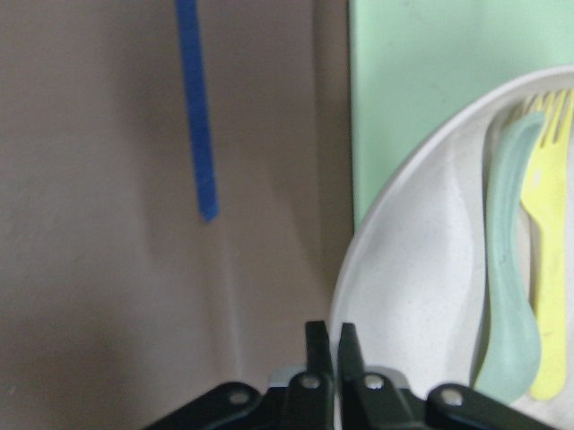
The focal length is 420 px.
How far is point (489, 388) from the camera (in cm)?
19.6
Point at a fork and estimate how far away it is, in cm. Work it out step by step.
Position in the image: (543, 196)
Opposite edges: (540, 399), (549, 92)
Apparent size = √((549 - 540)² + (399 - 92)²) = 307 px
Actual size ≈ 14.6 cm
Depth = focal length · actual size / apparent size = 420 · 14.6 / 307 = 20.0 cm
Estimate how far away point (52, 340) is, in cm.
19.7
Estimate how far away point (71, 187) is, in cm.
18.9
